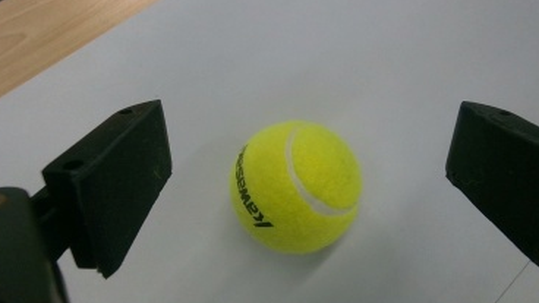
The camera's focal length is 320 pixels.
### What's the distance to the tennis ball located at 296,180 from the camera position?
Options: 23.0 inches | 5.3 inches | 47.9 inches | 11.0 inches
5.3 inches

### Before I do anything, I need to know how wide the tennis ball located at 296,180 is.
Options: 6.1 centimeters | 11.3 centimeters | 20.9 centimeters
6.1 centimeters

